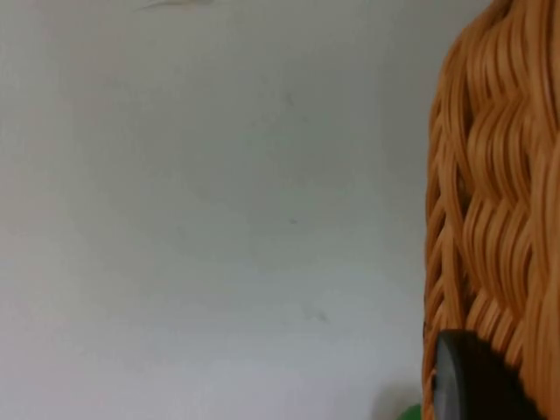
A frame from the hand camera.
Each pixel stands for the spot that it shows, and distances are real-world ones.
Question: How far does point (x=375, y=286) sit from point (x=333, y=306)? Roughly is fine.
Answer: ~31 millimetres

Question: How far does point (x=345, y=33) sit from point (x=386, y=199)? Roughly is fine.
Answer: ~103 millimetres

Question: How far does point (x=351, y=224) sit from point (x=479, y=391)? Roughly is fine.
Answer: ~219 millimetres

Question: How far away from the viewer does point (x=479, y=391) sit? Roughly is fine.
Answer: ~105 millimetres

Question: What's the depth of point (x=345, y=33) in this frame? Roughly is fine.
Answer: ~323 millimetres

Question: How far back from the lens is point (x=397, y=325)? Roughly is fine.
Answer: ~334 millimetres

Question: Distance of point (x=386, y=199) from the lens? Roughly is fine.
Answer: ~332 millimetres

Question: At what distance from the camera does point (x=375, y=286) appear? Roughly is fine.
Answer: ~328 millimetres

